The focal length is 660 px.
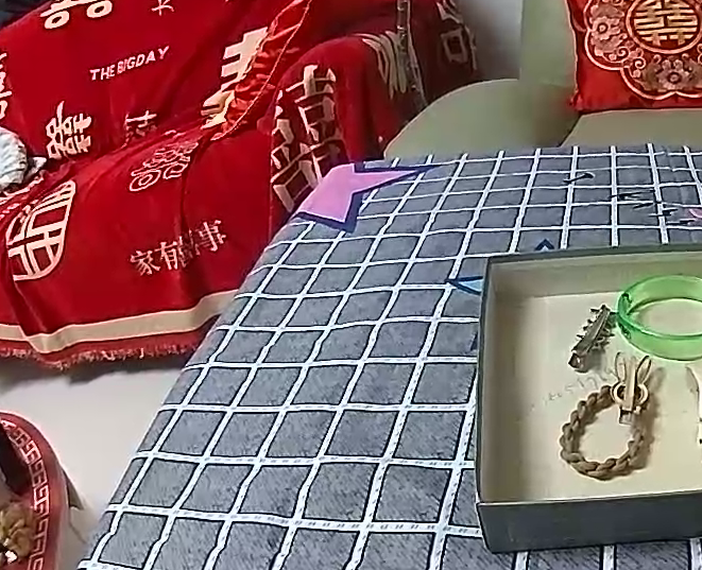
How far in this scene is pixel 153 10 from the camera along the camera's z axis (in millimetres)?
1763

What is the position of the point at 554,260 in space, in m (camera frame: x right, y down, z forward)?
(0.132, -0.018, 0.418)

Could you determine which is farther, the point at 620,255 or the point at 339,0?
the point at 339,0

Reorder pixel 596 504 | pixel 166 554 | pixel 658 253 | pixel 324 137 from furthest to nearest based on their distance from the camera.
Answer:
1. pixel 324 137
2. pixel 658 253
3. pixel 166 554
4. pixel 596 504

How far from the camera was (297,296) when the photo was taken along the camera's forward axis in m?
0.52

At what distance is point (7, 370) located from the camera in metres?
1.83

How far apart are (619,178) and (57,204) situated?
4.262 ft

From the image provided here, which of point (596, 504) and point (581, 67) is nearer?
point (596, 504)

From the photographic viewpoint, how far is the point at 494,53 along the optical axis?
178.3 cm

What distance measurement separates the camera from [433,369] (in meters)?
0.40

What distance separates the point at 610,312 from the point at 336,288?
0.21m

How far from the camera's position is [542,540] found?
258 mm

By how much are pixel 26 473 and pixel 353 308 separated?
55.8 cm

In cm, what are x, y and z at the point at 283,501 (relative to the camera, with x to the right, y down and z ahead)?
(-3.9, 11.2, 33.5)

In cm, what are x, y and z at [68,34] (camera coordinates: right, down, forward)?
(-93.3, -83.3, 186.4)

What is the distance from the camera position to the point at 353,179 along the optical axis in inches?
28.13

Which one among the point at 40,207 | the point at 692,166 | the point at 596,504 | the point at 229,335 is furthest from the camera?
the point at 40,207

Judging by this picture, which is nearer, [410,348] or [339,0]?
[410,348]

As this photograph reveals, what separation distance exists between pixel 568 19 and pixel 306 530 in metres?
1.22

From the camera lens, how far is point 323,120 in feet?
3.70

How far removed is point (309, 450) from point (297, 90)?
86.4cm

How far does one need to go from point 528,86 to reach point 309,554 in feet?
3.39

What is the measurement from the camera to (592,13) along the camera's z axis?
45.07 inches
